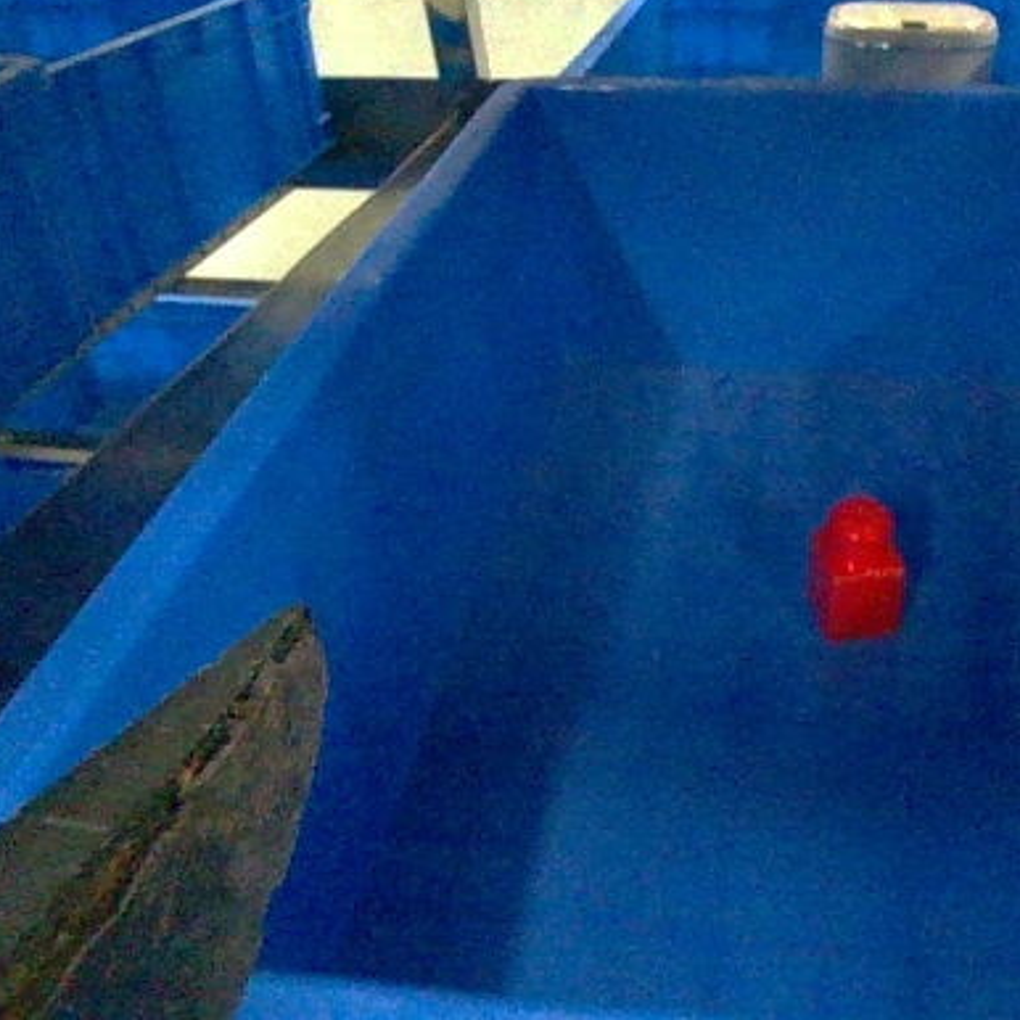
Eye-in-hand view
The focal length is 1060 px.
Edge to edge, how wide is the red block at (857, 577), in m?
Probably around 0.038 m.
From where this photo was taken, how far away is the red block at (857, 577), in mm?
The depth is 429 mm.
